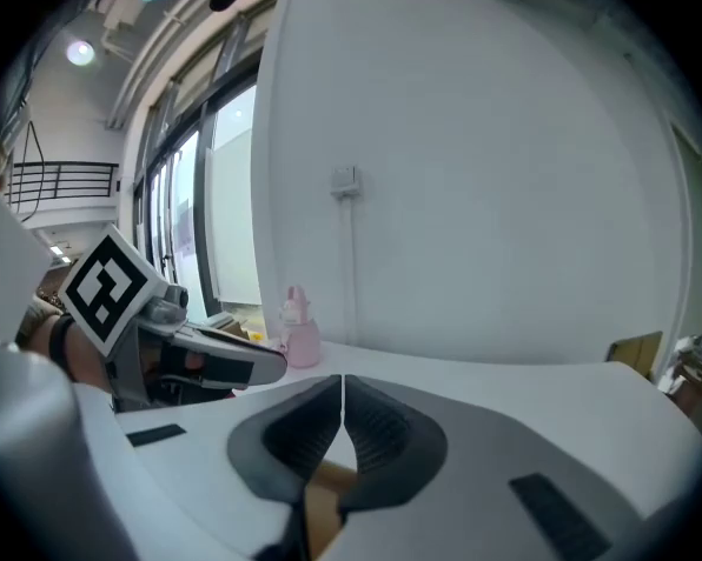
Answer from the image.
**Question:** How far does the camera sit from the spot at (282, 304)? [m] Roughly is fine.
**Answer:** 0.65

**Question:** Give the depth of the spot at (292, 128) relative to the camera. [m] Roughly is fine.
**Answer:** 0.53

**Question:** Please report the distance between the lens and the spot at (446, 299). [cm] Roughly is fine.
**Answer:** 48

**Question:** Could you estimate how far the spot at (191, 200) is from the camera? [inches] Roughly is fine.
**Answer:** 48

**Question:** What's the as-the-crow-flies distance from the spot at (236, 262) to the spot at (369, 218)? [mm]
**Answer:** 1116

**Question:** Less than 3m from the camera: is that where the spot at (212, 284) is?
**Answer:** Yes

